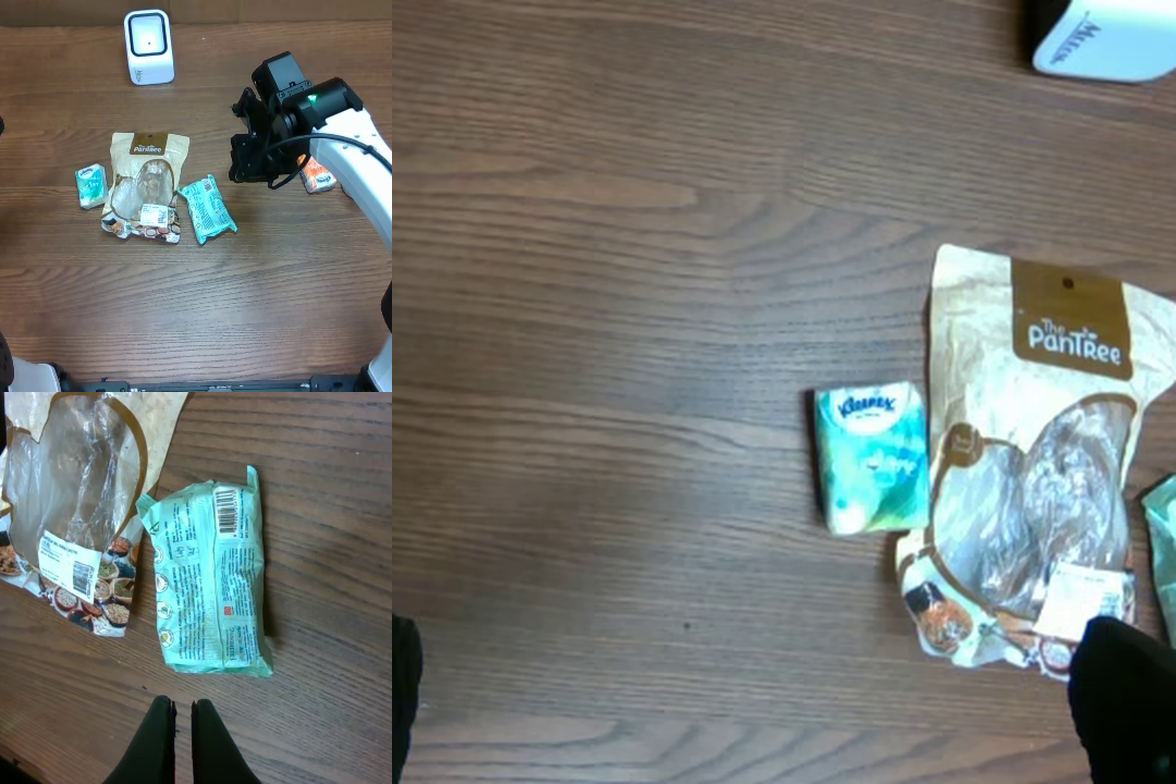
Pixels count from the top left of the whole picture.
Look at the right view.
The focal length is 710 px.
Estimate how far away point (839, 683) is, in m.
0.387
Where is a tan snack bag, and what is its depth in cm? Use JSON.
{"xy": [1043, 436], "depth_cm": 37.6}
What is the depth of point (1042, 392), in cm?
37.5
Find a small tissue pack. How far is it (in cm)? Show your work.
Location: (872, 455)
Opposite edges: (864, 387), (876, 532)
Span in pixels = √((876 - 864)² + (532 - 387)²) = 145 px
Real span ≈ 7.5 cm
Distance = focal length · real span / span in pixels = 710 · 7.5 / 145 = 36.7 cm
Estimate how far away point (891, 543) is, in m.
0.393
